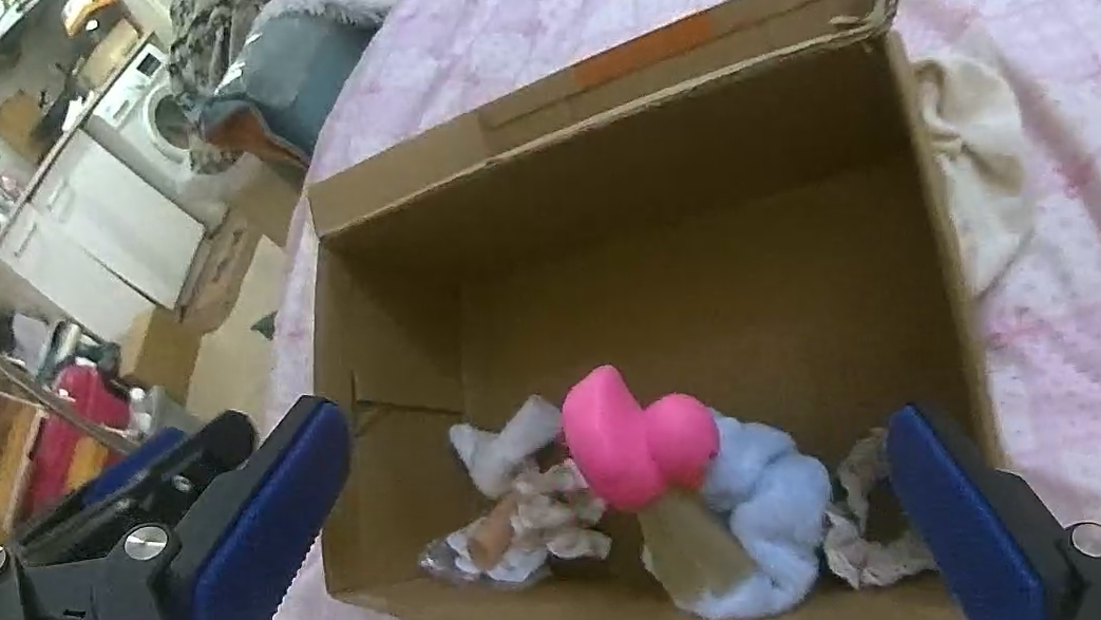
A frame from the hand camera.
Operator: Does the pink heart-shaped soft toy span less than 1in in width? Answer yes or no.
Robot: no
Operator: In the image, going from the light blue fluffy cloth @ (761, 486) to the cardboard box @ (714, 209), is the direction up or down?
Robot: up
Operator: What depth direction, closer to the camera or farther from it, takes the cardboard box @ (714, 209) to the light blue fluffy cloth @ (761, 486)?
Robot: closer
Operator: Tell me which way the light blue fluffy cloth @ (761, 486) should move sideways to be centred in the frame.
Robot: left
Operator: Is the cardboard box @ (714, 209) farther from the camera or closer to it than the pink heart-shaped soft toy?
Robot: farther
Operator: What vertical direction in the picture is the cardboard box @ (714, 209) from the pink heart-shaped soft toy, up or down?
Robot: up
